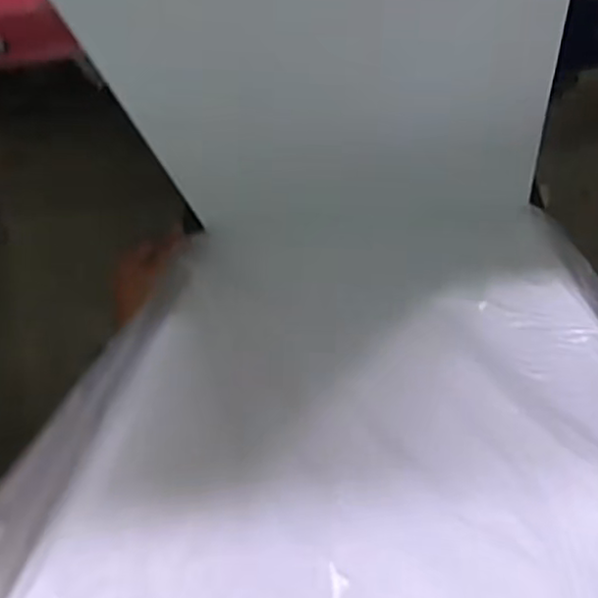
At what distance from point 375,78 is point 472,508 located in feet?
0.961

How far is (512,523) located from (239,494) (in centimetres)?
10.4

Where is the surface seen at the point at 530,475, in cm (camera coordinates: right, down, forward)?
(8.7, 6.4, 25.3)

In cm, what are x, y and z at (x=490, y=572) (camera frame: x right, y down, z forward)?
(6.2, 8.5, 21.8)

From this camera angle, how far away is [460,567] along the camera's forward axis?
222 millimetres

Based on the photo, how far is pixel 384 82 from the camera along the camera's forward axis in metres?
0.432

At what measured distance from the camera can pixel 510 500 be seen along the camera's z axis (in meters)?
0.244

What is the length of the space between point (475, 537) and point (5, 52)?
412 mm

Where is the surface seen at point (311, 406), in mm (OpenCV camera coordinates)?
(7, 47, 312)

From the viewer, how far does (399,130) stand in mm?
444

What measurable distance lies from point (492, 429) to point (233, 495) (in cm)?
10.9

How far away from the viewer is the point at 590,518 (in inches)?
9.21

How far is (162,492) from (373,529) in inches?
3.57

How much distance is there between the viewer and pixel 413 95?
43.1 centimetres

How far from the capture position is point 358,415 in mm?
299

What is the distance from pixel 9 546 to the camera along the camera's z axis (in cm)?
26.3

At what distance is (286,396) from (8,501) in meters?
0.125

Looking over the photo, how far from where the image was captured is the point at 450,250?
0.460 meters
